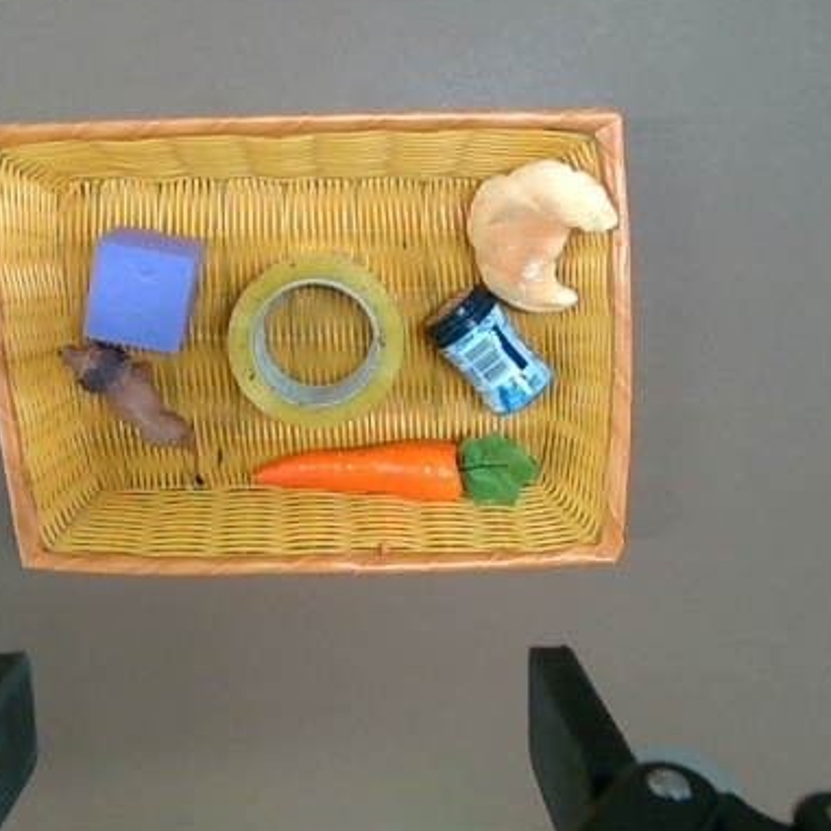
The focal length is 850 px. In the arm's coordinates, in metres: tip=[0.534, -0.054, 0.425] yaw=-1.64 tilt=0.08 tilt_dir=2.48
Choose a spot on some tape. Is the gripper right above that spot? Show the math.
Tape: pixel (312, 339)
Where the gripper would land: (343, 330)
Error right in the picture ≈ -0.021 m
Error up in the picture ≈ -0.006 m
Picture right, in the arm's axes = (cos(yaw), sin(yaw)) = (cos(-1.64), sin(-1.64)) = (-0.069, -0.998)
Picture up, in the arm's axes = (-sin(yaw), cos(yaw)) = (0.998, -0.069)
Move = error right × picture right + error up × picture up = -0.021 × (-0.069, -0.998) + (-0.006) × (0.998, -0.069) = (-0.005, 0.021) m
Target = tip + move = (0.534, -0.054) + (-0.005, 0.021) = (0.529, -0.033) m
Distance to move = √((-0.005)² + 0.021²) = 0.022 m
Lined up (within 0.02 m)? 0.022 ≥ 0.02, so no
